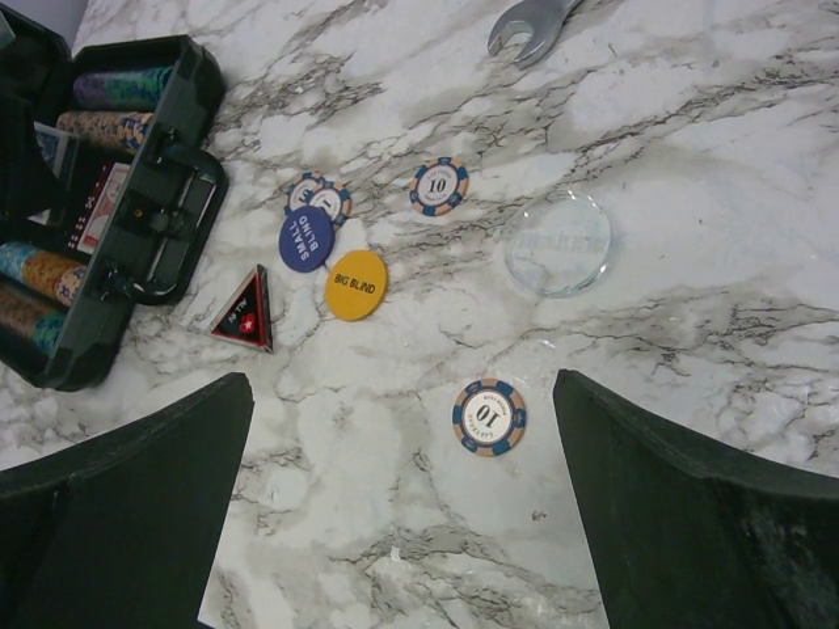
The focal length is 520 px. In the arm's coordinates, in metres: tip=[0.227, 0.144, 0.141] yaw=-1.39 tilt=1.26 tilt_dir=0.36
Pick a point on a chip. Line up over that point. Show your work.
Chip: pixel (490, 412)
Where the gripper would land: (537, 432)
Error right in the picture ≈ -0.023 m
Error up in the picture ≈ 0.011 m
Picture right, in the arm's axes = (cos(yaw), sin(yaw)) = (cos(-1.39), sin(-1.39)) = (0.180, -0.984)
Picture up, in the arm's axes = (-sin(yaw), cos(yaw)) = (0.984, 0.180)
Move = error right · picture right + error up · picture up = -0.023 · (0.180, -0.984) + 0.011 · (0.984, 0.180) = (0.007, 0.025) m
Goal = tip + move = (0.227, 0.144) + (0.007, 0.025) = (0.234, 0.169) m
Distance to move = √(0.007² + 0.025²) = 0.026 m
Lined up before the move (within 0.02 m)? 0.026 ≥ 0.02, so no
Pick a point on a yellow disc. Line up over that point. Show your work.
Yellow disc: pixel (357, 285)
Where the gripper would land: (537, 432)
Error right in the picture ≈ -0.108 m
Error up in the picture ≈ 0.100 m
Picture right, in the arm's axes = (cos(yaw), sin(yaw)) = (cos(-1.39), sin(-1.39)) = (0.180, -0.984)
Picture up, in the arm's axes = (-sin(yaw), cos(yaw)) = (0.984, 0.180)
Move = error right · picture right + error up · picture up = -0.108 · (0.180, -0.984) + 0.100 · (0.984, 0.180) = (0.079, 0.124) m
Goal = tip + move = (0.227, 0.144) + (0.079, 0.124) = (0.306, 0.268) m
Distance to move = √(0.079² + 0.124²) = 0.147 m
Lined up before the move (within 0.02 m)? 0.147 ≥ 0.02, so no
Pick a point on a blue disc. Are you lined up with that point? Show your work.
Blue disc: pixel (307, 235)
Where the gripper would land: (537, 432)
Error right in the picture ≈ -0.149 m
Error up in the picture ≈ 0.144 m
Picture right, in the arm's axes = (cos(yaw), sin(yaw)) = (cos(-1.39), sin(-1.39)) = (0.180, -0.984)
Picture up, in the arm's axes = (-sin(yaw), cos(yaw)) = (0.984, 0.180)
Move = error right · picture right + error up · picture up = -0.149 · (0.180, -0.984) + 0.144 · (0.984, 0.180) = (0.115, 0.173) m
Goal = tip + move = (0.227, 0.144) + (0.115, 0.173) = (0.342, 0.317) m
Distance to move = √(0.115² + 0.173²) = 0.208 m
Lined up (within 0.02 m)? 0.208 ≥ 0.02, so no
